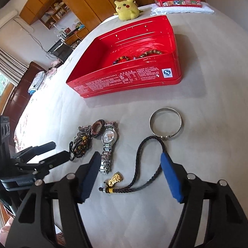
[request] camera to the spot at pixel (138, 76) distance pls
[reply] It's 190 mm away.
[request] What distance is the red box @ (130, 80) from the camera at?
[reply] The camera is 202 mm from the red box @ (130, 80).
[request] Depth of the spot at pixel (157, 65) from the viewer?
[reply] Its depth is about 158 mm.
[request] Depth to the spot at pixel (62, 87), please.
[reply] Looks like 409 mm.
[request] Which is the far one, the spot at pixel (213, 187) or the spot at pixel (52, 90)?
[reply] The spot at pixel (52, 90) is more distant.
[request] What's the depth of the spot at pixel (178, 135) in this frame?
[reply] Its depth is about 151 mm.
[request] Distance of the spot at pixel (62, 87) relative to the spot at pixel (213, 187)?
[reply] They're about 510 mm apart.
